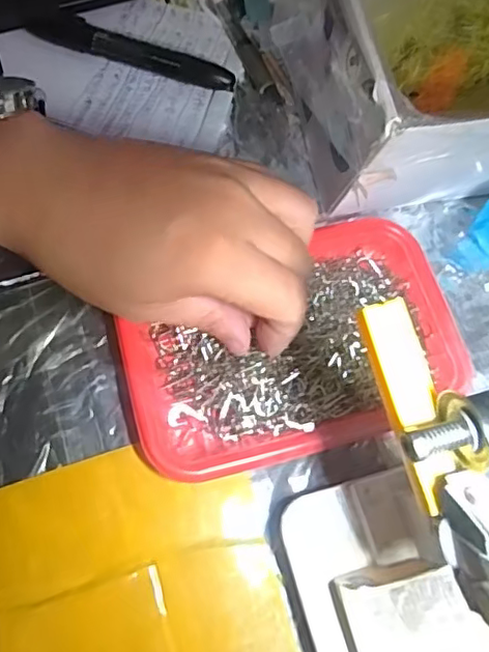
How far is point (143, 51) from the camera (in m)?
0.36
